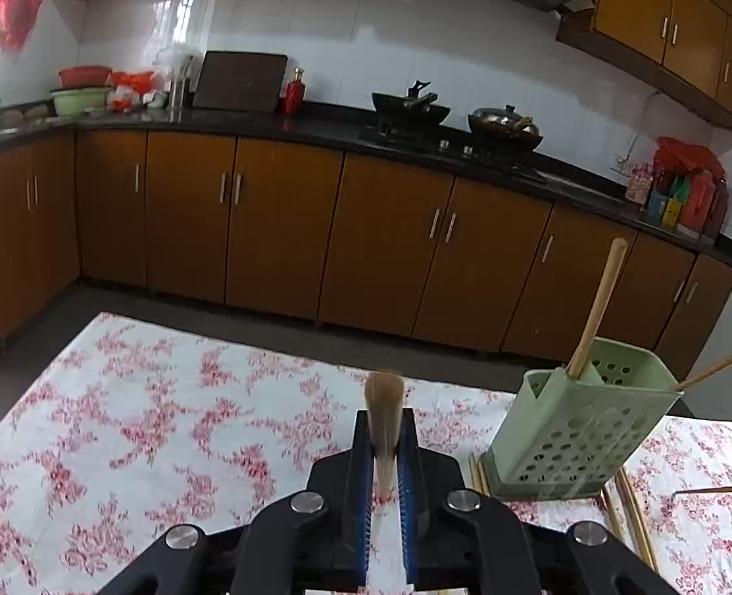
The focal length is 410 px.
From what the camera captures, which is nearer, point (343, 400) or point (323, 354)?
point (343, 400)

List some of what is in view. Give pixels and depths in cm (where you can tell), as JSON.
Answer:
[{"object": "pale green perforated utensil holder", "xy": [577, 420], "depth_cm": 25.9}, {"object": "chopstick", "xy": [385, 412]}]

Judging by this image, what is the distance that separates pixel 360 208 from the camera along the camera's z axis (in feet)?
4.519

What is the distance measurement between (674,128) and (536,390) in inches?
89.50

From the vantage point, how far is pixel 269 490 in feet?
0.925

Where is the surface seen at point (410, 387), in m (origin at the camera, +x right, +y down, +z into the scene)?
(0.046, 0.095, 0.421)

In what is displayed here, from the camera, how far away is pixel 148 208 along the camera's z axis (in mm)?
1390

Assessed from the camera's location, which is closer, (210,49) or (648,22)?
(648,22)

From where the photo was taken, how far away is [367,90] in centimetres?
169.2

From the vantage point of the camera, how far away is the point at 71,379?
1.050 feet

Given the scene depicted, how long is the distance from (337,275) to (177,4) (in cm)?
166.1

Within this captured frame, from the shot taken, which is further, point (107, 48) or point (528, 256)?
point (107, 48)

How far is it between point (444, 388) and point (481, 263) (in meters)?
1.094

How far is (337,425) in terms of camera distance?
1.162ft

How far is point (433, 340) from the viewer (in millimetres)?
1621

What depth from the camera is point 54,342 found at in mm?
1201

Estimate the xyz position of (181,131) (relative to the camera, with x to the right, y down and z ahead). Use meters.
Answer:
(-0.660, -0.597, 1.260)

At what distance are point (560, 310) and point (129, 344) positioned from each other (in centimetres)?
154.3
